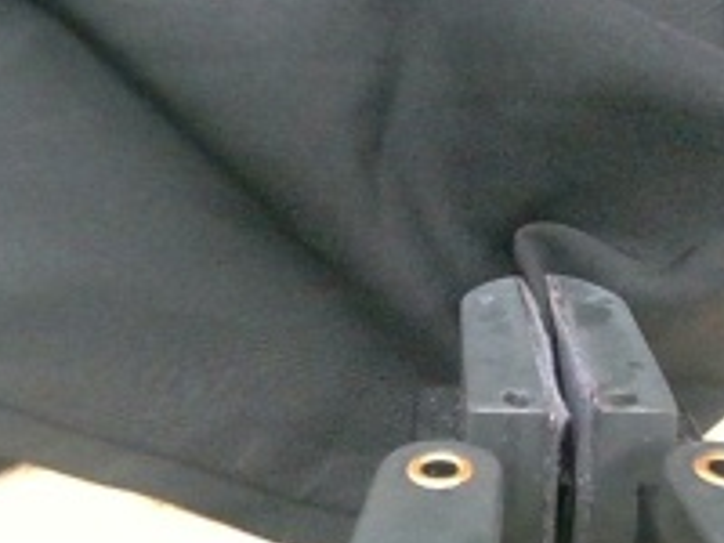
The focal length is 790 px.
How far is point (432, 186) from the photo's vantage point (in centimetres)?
13.4

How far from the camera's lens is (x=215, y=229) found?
14.6 centimetres

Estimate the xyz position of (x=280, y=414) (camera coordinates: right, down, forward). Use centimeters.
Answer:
(-1.2, 2.2, 12.3)

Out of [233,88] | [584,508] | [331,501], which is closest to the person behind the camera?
[584,508]

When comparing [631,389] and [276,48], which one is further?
[276,48]

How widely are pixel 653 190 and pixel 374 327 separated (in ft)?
0.170

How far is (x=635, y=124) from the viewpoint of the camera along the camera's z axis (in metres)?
0.124

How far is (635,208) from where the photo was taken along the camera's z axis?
0.417 ft

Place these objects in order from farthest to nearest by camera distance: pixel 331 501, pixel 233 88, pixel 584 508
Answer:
pixel 233 88, pixel 331 501, pixel 584 508

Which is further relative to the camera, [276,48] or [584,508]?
[276,48]

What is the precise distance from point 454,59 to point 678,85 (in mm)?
37

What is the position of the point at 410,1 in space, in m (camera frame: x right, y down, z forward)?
(0.009, -0.045, 0.133)

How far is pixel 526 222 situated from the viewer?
0.431 ft

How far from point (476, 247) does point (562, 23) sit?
39mm

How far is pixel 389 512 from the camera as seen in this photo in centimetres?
6.5

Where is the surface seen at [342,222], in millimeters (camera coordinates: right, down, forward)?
(-3, -8, 133)

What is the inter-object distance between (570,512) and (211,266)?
81 mm

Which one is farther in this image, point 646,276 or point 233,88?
point 233,88

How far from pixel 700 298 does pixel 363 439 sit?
2.22 inches

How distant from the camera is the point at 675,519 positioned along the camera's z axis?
0.064m

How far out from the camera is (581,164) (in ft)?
0.420

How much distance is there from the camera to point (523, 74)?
0.127 m

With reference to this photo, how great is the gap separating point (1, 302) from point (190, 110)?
1.77 inches
